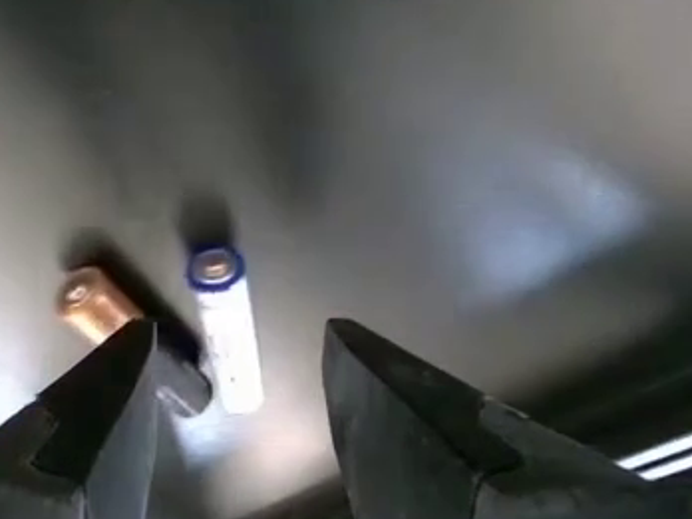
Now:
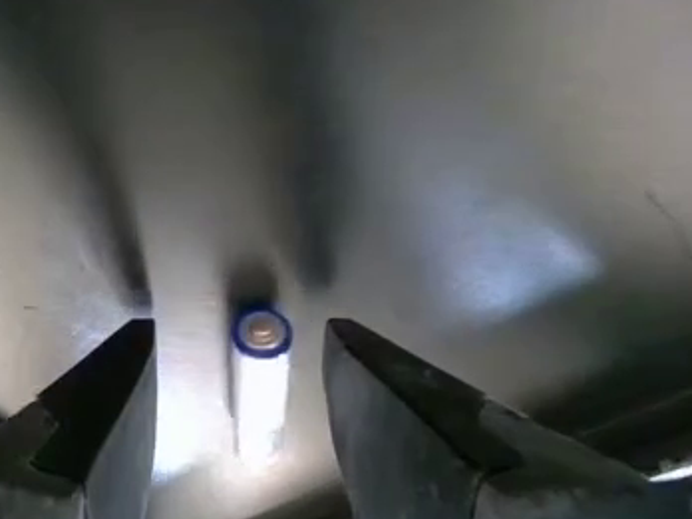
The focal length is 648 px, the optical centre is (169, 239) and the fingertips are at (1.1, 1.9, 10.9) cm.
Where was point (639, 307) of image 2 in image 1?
out of view
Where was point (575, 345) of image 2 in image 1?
[625, 302]
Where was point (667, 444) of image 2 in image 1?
out of view
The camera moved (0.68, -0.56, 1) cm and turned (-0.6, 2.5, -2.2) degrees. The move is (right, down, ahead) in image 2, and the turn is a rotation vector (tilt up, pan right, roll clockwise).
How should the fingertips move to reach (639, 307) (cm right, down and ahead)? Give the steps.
Match in image 1: out of view, so can't triangulate
Depth by eye ~ 12.0 cm
Right of the camera = (x - centre x) * depth / focal length = (639 - 169) * 12.0 / 648 = 8.7 cm
Down from the camera = (y - centre y) * depth / focal length = (307 - 239) * 12.0 / 648 = 1.3 cm
From the fingertips = (right, down, depth) - fingertips = (8.7, 1.3, 12.0) - (1.1, 1.9, 10.9) = (7.6, -0.6, 1.1) cm
Would closing now pinch that exact spot? no
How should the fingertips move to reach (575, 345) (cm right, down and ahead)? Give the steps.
Match in image 1: (625, 302)
Lens distortion: small
With the camera's turn undone = (625, 302) rotated by (0.6, -2.5, 2.2) degrees = (581, 310)
Shift in y = 310 - 345 = -35 px
Pixels from centre = 310 - 239 = 71 px
Depth = (focal length * move down - pixels from centre * move ahead) / shift = (648 * (-0.56) - 71 * 1) / (-35) = (-362.88 - 71) / (-35) = -433.88 / (-35) = 12.4 cm
Right of the camera = (x - centre x) * depth / focal length = (575 - 169) * 12.4 / 648 = 7.8 cm
Down from the camera = (y - centre y) * depth / focal length = (345 - 239) * 12.4 / 648 = 2.0 cm
From the fingertips = (right, down, depth) - fingertips = (7.8, 2.0, 12.4) - (1.1, 1.9, 10.9) = (6.7, 0.1, 1.5) cm
Would closing now pinch that exact spot? no
